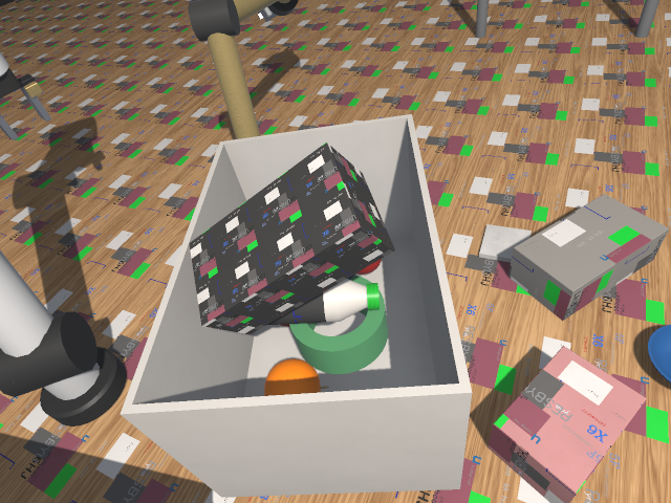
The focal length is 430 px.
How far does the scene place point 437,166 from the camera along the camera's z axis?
2.740ft

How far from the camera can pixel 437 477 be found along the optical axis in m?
0.425

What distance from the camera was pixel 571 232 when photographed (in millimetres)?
585

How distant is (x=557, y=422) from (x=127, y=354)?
57.0cm

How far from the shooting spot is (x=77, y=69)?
5.213 feet

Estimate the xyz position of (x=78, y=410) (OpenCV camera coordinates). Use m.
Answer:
(-0.328, 0.203, 0.555)

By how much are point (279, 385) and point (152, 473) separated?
7.62 inches

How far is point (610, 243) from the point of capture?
0.560 m

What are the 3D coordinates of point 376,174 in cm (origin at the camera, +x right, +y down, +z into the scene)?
(5.9, -11.0, 62.0)

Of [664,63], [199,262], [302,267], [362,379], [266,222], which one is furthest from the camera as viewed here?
[664,63]

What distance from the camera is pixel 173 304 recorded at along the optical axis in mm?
411

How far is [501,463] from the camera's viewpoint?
1.515 ft

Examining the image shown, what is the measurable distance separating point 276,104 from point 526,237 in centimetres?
74.0

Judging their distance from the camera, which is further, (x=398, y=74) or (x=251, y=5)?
(x=398, y=74)

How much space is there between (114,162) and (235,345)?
731 millimetres

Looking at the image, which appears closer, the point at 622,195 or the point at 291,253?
the point at 291,253

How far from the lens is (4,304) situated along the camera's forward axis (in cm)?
47.1
